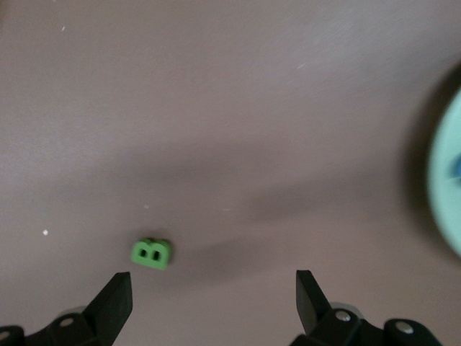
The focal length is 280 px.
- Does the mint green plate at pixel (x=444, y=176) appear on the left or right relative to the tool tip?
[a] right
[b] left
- a
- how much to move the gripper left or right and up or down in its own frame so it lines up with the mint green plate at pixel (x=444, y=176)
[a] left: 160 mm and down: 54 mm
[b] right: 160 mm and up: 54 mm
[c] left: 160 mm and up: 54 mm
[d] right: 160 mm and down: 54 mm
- b
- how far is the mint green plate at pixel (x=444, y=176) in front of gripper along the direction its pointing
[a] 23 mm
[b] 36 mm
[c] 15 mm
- b
